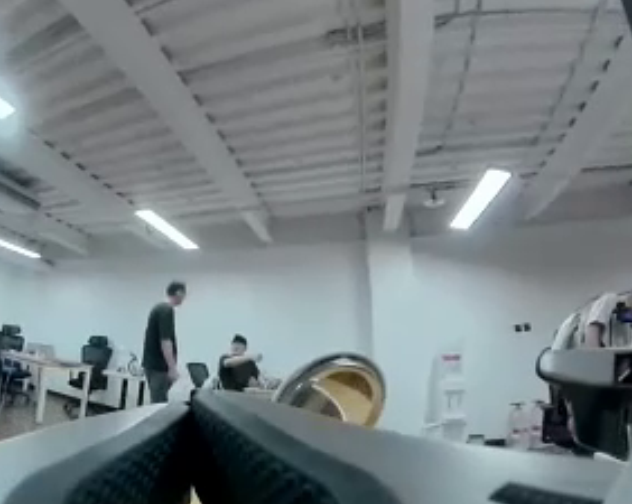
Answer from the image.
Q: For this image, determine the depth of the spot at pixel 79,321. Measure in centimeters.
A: 402 centimeters
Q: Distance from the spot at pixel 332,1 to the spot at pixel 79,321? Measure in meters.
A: 4.88 meters
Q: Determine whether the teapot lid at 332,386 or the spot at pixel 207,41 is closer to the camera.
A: the teapot lid at 332,386
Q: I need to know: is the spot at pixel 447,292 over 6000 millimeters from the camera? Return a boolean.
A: false
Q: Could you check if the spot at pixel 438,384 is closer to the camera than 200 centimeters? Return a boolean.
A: false
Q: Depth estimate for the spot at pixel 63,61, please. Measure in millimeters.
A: 1620 millimeters
